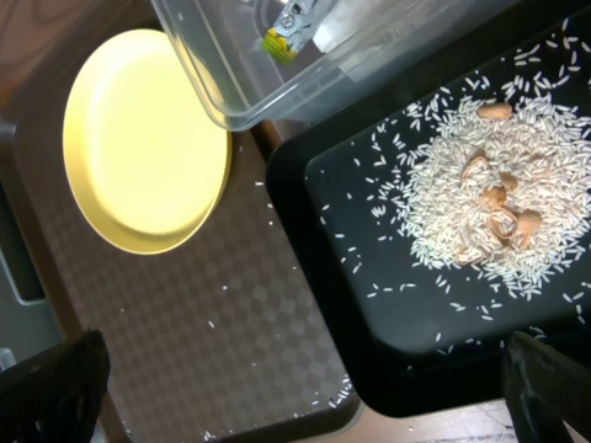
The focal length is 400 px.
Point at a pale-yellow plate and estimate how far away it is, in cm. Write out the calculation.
Pixel: (145, 147)
Opposite edges: (85, 63), (193, 234)
Apparent size = sqrt((193 - 85)**2 + (234 - 63)**2) = 202 px
Actual size ~ 17.9 cm
Distance from the camera = focal length * actual size / apparent size = 400 * 17.9 / 202 = 35.4 cm
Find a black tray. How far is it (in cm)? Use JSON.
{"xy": [414, 382], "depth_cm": 26.9}
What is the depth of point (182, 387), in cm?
36.7
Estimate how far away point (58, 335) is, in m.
0.420
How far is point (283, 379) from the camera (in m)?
0.318
